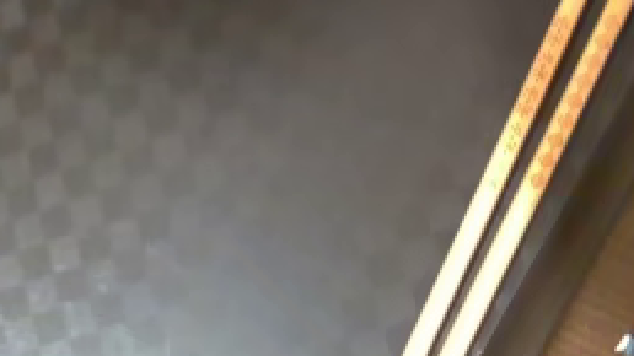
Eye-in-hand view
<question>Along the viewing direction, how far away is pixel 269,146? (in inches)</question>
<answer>11.3 in.</answer>
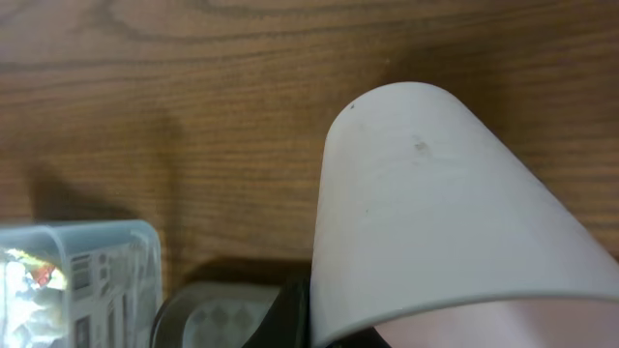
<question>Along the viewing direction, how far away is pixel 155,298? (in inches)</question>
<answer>8.2 in.</answer>
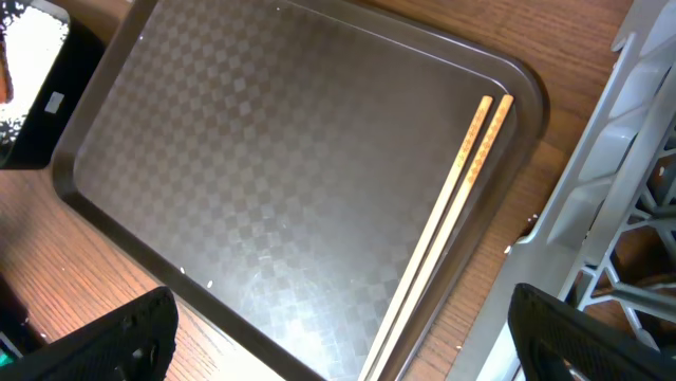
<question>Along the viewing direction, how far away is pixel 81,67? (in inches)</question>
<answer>14.3 in.</answer>
